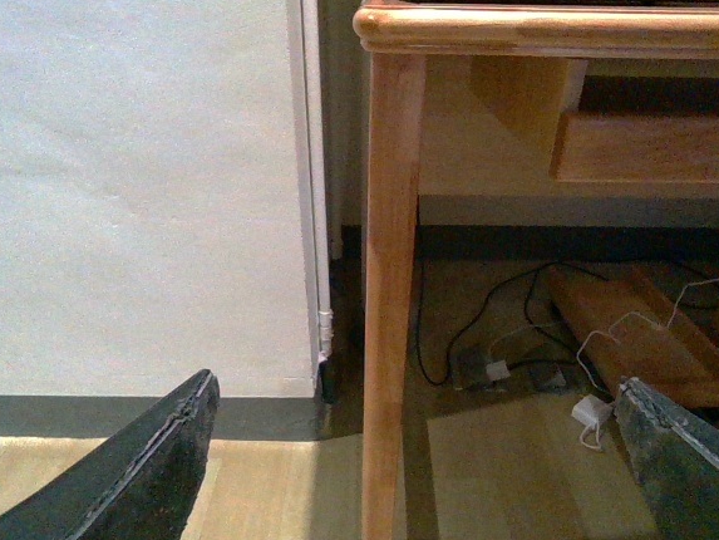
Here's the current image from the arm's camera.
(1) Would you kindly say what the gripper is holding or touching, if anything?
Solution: The gripper isn't holding anything; its fingers are open and empty.
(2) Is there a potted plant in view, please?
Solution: No, there isn't.
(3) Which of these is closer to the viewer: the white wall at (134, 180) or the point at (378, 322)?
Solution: point at (378, 322)
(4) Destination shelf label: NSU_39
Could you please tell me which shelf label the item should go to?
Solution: The item should go to the shelf labelled NSU_39.
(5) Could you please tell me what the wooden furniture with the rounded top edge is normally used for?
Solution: It is normally used as a surface to work at or put things on.
